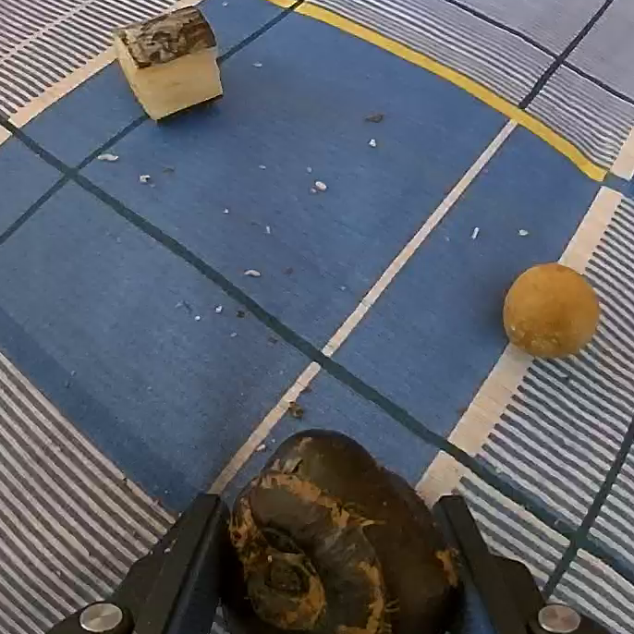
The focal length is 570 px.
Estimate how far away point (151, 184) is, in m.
0.152
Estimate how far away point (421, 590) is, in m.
0.085
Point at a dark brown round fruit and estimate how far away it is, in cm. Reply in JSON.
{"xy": [341, 564], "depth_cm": 8.5}
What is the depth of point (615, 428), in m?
0.133
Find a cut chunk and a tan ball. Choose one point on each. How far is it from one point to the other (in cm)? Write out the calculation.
Cut chunk: at (170, 74), depth ≈ 14.3 cm
Tan ball: at (551, 310), depth ≈ 12.8 cm
Gap across the image ≈ 12.0 cm
Depth gap = 14.3 - 12.8 = 1.5 cm
Total distance = √(gap across the image² + depth gap²) = √(12.0² + 1.5²) = 12.1 cm
